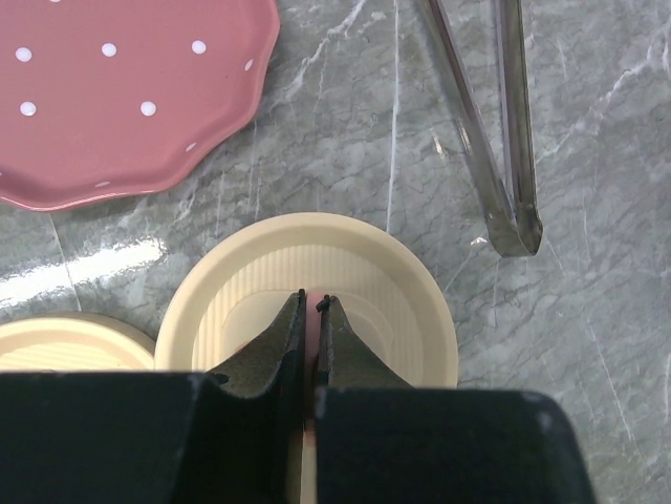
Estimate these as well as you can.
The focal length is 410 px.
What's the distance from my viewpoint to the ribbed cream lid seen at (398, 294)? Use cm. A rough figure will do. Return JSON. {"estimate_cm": 17}
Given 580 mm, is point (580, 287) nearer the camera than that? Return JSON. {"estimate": true}
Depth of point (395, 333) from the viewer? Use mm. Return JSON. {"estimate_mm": 165}
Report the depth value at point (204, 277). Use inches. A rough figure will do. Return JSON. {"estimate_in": 6}
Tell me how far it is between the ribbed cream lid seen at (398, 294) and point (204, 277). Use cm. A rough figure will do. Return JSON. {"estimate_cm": 8}
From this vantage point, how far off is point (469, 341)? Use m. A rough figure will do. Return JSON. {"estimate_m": 0.25}
